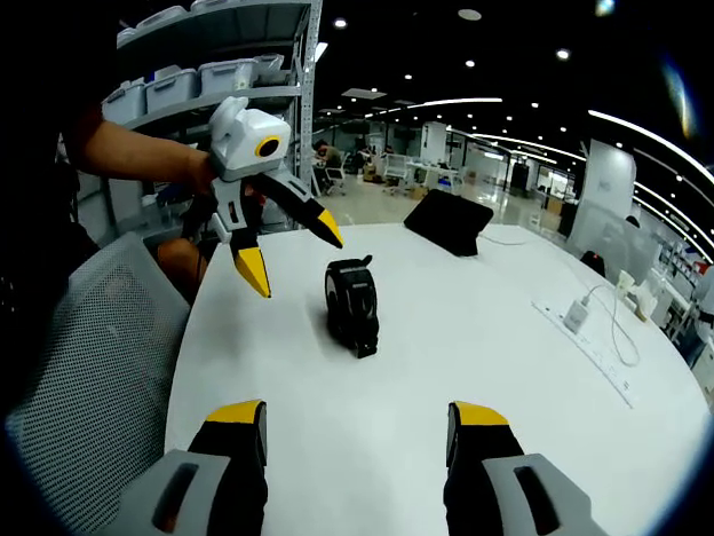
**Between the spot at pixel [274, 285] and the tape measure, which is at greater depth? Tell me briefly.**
Probably the spot at pixel [274, 285].

